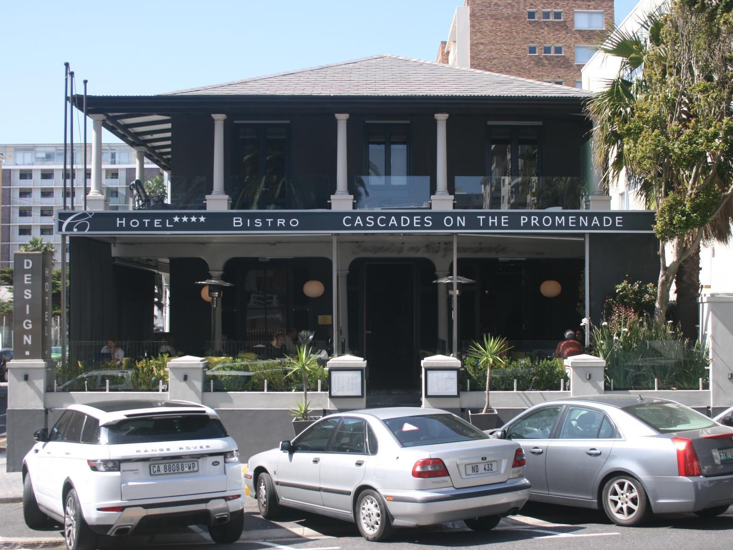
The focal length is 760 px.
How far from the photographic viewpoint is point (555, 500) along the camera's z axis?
8.80 m

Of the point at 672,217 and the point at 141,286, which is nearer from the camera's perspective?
the point at 672,217

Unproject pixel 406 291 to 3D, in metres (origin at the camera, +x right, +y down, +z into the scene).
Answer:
(1.00, 0.40, 18.92)

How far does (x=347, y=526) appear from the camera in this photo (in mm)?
9016

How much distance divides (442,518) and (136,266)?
531 inches

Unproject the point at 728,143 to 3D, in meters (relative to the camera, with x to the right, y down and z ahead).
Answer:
(6.42, -2.33, 13.50)

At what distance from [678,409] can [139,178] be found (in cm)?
1488

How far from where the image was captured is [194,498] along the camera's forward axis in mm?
7453

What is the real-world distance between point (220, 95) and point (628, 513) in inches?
458

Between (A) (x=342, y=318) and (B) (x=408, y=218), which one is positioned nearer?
(B) (x=408, y=218)

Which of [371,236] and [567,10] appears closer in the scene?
[371,236]

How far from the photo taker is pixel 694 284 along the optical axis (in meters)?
15.1

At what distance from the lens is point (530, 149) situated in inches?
730

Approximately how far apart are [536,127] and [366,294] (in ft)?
19.0

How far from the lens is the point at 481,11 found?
53.1m

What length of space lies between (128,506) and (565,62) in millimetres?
52010

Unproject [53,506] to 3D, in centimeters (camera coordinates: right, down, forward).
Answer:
(-324, 240, 789)

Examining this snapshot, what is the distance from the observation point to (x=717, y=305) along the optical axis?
12930mm

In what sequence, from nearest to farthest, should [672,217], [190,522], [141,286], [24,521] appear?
[190,522], [24,521], [672,217], [141,286]

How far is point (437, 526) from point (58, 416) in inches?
295

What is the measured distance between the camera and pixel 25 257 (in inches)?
516

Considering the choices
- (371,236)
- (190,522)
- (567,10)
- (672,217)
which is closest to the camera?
(190,522)

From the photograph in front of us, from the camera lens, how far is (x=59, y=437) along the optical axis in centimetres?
834
